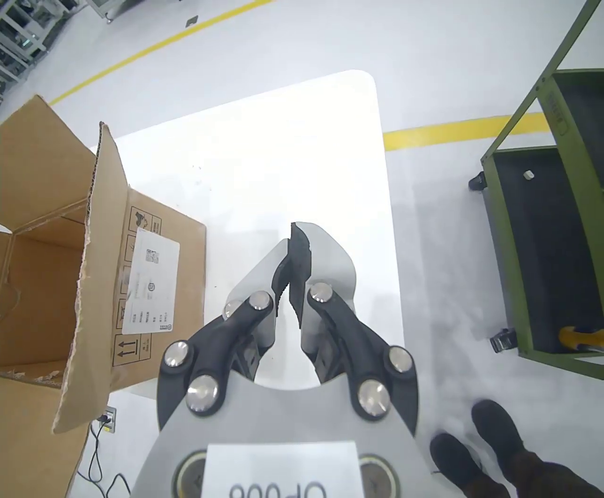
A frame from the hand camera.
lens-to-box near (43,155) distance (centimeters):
24.3
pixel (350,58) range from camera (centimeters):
121.5
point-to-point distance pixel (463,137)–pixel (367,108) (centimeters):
84.3
